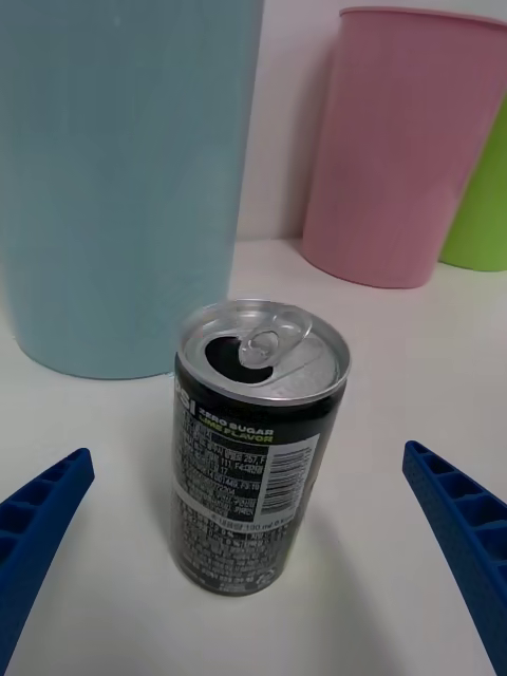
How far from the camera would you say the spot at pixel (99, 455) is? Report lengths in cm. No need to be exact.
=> 21cm
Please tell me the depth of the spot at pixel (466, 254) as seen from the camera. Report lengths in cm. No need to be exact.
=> 49cm
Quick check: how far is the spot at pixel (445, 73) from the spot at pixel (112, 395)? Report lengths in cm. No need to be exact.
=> 34cm
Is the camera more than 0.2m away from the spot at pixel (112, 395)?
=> yes
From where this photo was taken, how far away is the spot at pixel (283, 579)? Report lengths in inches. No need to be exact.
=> 7in
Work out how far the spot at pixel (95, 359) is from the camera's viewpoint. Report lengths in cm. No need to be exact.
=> 25cm
